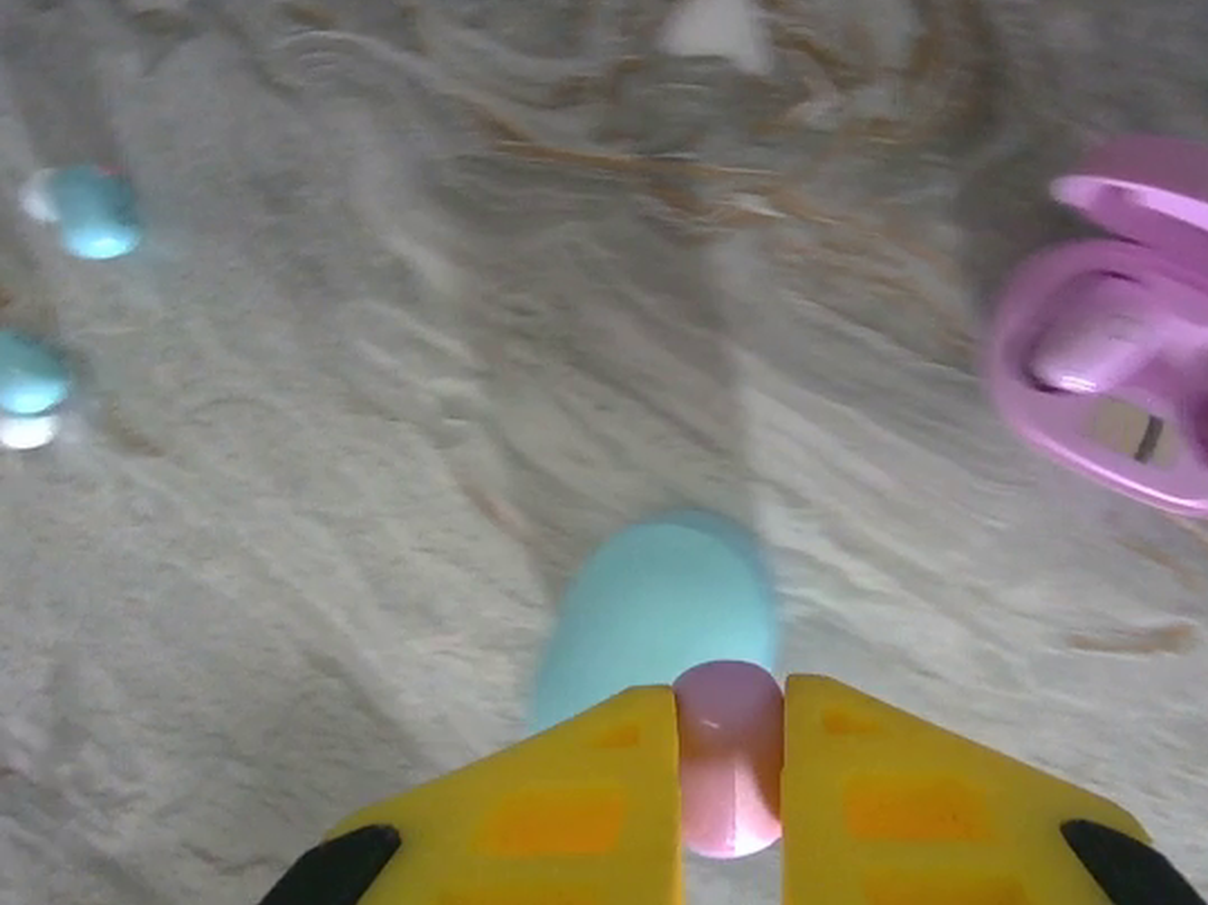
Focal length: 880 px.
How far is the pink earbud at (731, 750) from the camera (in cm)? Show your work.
Real size: about 2.0 cm
Edge pixels: (726, 661), (738, 855)
Size in pixels = sqrt((738 - 726)^2 + (855 - 661)^2) = 194 px
Depth = focal length * real size / size in pixels = 880 * 2.0 / 194 = 9.1 cm
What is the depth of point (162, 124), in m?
0.201
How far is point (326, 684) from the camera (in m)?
0.203
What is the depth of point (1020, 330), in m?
0.155
